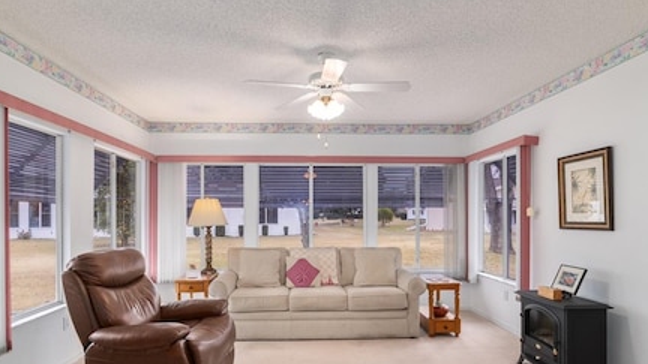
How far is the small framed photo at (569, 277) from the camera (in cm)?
349.6
